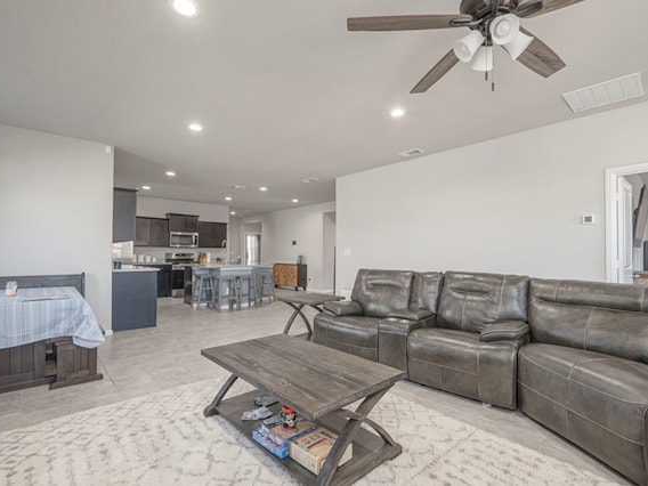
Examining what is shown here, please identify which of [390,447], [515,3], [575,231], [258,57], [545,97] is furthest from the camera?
[575,231]

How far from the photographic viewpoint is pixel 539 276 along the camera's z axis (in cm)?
396

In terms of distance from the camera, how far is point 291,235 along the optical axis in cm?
1150

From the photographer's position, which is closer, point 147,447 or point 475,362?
point 147,447

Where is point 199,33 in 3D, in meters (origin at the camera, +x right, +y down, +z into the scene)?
(-0.83, -1.40, 2.27)

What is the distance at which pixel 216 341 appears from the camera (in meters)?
4.53

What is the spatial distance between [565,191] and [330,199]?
640 centimetres

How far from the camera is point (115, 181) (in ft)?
23.9

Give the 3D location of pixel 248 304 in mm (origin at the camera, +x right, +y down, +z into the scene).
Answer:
(-1680, 1366, 7502)

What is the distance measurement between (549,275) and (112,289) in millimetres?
5933

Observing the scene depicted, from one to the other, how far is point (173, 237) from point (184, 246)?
40 cm

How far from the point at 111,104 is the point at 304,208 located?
25.3 feet

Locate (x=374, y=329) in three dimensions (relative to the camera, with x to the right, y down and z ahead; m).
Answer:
(0.53, 0.89, 3.41)

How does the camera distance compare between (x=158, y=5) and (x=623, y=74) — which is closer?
(x=158, y=5)

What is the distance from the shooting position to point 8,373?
305 cm

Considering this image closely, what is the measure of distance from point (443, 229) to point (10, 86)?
16.7 feet

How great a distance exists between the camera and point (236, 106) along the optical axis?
11.3 ft

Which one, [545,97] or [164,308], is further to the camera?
[164,308]

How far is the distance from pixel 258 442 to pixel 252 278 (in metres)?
5.77

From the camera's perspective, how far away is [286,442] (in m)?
1.90

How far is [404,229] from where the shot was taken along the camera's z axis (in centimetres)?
547

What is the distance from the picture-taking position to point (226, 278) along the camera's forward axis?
7079 mm

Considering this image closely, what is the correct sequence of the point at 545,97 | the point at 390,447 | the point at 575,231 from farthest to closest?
the point at 575,231
the point at 545,97
the point at 390,447
